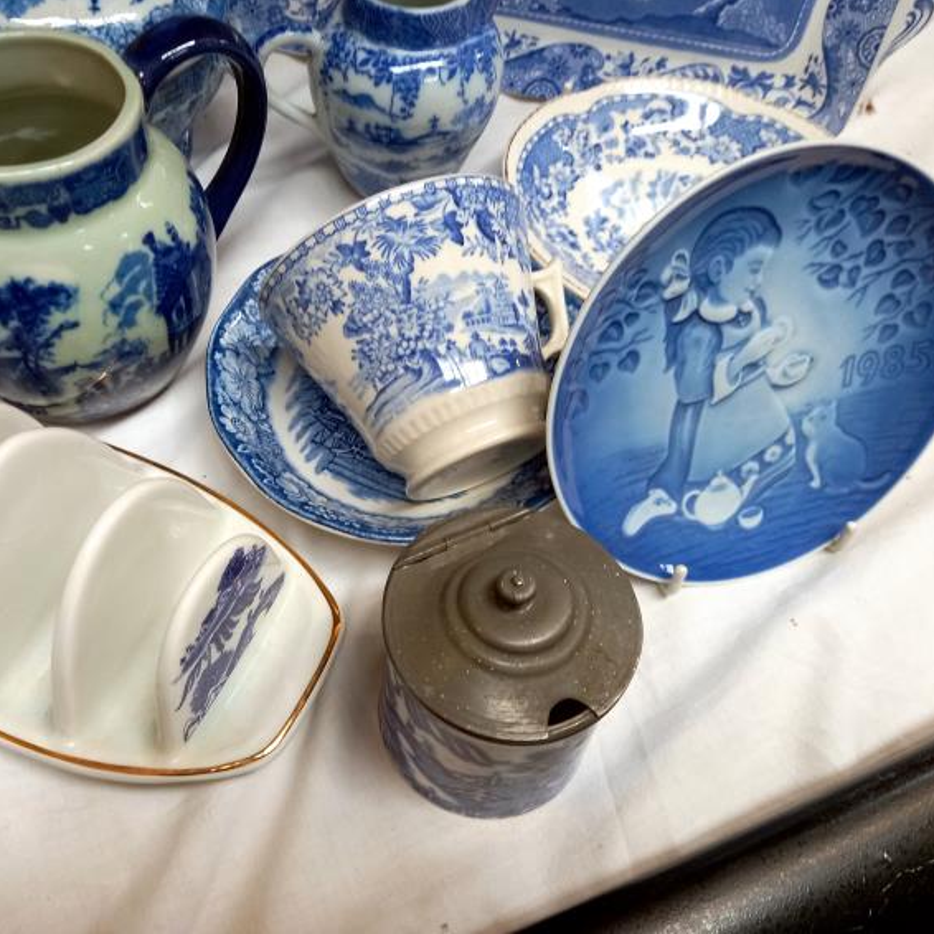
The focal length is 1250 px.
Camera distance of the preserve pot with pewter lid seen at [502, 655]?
31 centimetres
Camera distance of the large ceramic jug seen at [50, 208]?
36 centimetres
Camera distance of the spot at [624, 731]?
38 centimetres
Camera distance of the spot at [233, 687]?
37 centimetres
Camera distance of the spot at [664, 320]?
36 centimetres
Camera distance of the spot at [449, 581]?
32 centimetres
